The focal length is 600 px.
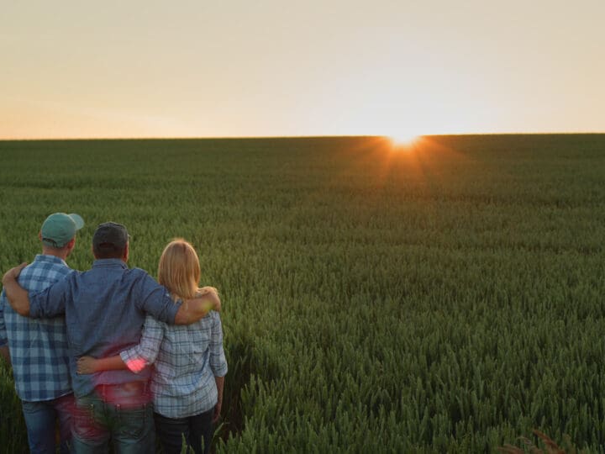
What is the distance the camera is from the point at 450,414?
367cm

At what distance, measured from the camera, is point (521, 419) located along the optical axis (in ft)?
11.0

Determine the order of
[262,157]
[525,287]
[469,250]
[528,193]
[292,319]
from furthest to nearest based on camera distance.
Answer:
1. [262,157]
2. [528,193]
3. [469,250]
4. [525,287]
5. [292,319]

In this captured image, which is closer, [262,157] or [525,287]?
[525,287]

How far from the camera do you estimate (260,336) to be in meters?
5.01

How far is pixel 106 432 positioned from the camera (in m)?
3.19

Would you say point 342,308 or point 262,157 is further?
point 262,157

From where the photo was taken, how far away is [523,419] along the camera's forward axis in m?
3.34

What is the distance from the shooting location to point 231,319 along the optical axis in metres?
5.42

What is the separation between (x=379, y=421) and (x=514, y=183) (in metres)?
16.9

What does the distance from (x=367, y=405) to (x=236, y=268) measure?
424 cm

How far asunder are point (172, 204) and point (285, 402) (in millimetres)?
12375

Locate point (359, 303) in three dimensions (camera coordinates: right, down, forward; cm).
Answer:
(58, 78, 621)

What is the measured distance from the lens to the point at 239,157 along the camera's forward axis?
105 ft

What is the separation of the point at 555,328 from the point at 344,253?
4440 mm

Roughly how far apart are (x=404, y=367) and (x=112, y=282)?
2.16 m

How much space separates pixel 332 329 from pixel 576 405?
203 centimetres

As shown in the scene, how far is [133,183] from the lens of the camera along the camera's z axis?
67.9ft

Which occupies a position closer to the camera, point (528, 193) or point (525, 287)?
point (525, 287)

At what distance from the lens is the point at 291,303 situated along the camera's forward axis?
20.3ft

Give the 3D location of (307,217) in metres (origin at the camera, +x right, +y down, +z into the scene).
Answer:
(0.12, -0.21, 13.42)

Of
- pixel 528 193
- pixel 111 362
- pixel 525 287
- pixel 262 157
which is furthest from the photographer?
pixel 262 157

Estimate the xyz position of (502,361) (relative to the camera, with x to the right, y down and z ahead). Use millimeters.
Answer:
(1431, 957, 4293)
